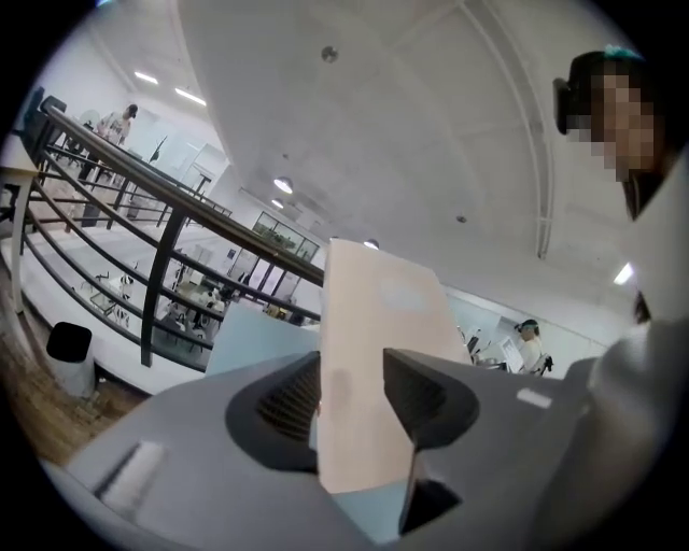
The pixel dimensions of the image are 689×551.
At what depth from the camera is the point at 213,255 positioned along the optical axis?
196.49 inches

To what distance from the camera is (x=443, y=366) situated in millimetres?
76

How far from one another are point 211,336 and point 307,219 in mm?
4980

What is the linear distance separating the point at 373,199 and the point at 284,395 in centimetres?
439.3

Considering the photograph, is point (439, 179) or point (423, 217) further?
point (423, 217)

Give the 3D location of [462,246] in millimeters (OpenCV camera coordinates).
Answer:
(2948, -688, 3659)

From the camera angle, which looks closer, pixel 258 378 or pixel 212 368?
pixel 258 378

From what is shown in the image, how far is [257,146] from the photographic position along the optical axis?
126.65 inches

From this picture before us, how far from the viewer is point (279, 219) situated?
5.96m

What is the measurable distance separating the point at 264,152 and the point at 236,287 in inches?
185.53

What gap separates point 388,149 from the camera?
243.1 cm

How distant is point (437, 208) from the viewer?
3154mm

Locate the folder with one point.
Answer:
(371, 356)

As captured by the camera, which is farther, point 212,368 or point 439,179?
point 439,179

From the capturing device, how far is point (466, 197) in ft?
8.18

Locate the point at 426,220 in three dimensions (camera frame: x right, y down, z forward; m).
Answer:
(1.947, -1.324, 3.675)

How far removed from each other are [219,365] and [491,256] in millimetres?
4594

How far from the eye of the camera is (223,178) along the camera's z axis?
346.7cm
